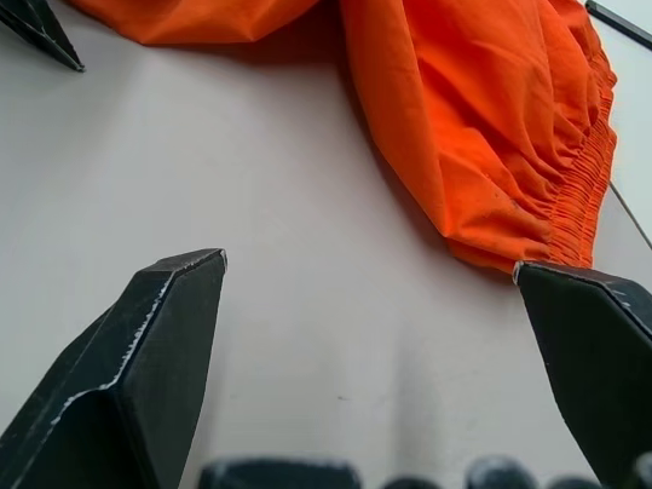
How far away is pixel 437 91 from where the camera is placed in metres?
0.23

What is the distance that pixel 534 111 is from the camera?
222 millimetres

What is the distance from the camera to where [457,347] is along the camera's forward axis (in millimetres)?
189

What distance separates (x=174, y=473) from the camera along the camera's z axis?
0.07 metres

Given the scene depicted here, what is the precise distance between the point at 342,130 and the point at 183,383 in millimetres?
170

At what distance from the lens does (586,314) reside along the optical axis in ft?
0.25

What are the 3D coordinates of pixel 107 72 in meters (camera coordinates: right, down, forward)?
(-0.090, -0.071, 0.197)

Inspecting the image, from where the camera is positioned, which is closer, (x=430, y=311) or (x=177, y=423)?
(x=177, y=423)

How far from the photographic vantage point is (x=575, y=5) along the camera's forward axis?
0.28 meters

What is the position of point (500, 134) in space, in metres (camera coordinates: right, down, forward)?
(0.082, -0.052, 0.222)

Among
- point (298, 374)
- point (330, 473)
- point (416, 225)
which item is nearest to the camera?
point (330, 473)

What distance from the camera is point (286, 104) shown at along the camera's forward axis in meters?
0.22

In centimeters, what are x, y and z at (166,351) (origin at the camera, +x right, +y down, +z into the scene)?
(-2.2, 1.5, 6.8)

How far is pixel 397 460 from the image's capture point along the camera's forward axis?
0.521 ft

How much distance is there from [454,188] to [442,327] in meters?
0.06

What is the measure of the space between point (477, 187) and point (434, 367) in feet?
0.25

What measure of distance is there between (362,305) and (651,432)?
0.405ft

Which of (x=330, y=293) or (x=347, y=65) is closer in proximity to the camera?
(x=330, y=293)

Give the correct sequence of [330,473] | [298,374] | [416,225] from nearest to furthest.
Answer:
1. [330,473]
2. [298,374]
3. [416,225]

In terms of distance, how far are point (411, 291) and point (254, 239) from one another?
67mm

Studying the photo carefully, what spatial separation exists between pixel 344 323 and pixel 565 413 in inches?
3.89

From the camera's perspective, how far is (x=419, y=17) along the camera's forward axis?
235mm

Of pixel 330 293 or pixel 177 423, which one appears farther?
pixel 330 293
